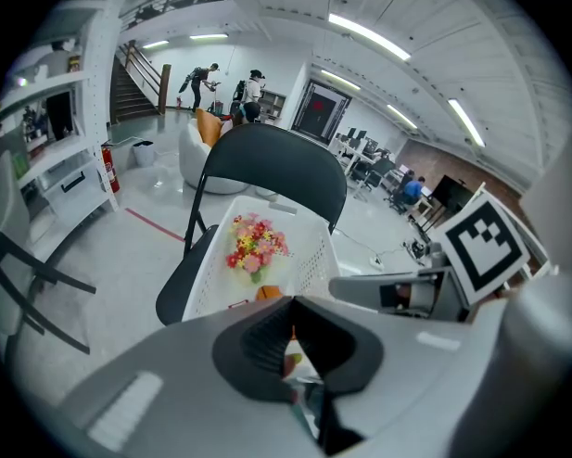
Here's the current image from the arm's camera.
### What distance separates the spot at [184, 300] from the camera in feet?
The z-distance from the camera to the spot at [184, 300] is 1.0 ft.

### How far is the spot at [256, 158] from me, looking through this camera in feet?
The z-distance from the camera to the spot at [256, 158] is 1.2 ft.

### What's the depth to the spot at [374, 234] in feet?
The camera's distance to the spot at [374, 234] comes out to 5.9 ft.

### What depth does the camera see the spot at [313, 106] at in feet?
By my estimate, the spot at [313, 106] is 15.0 ft from the camera.

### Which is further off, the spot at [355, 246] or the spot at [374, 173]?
For the spot at [355, 246] versus the spot at [374, 173], the deeper object is the spot at [374, 173].

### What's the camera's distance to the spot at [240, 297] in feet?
Measured from the camera, the spot at [240, 297] is 1.2 ft away.

